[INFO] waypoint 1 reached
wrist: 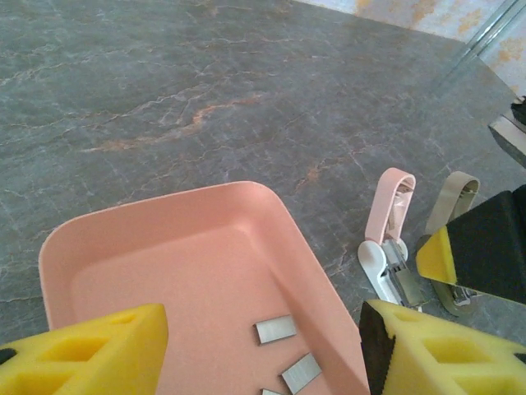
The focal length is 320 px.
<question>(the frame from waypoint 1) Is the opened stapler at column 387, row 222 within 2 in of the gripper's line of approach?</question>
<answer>No.</answer>
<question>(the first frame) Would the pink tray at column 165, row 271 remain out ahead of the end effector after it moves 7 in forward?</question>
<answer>No.</answer>
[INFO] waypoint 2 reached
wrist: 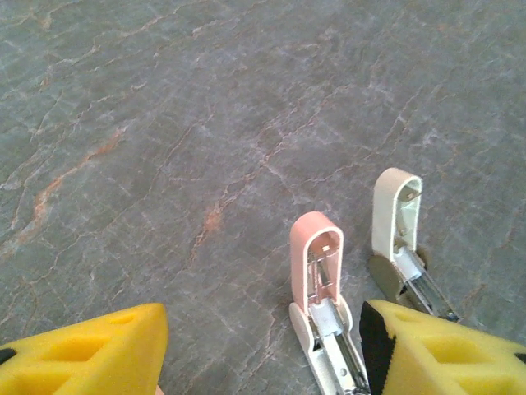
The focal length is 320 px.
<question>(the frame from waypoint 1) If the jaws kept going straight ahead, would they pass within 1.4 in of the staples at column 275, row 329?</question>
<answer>No.</answer>
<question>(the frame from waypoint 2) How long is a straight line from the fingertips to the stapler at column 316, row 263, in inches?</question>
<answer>Close to 3.2 in.</answer>
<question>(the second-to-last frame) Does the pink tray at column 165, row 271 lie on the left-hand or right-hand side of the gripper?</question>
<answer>I'm going with left.</answer>
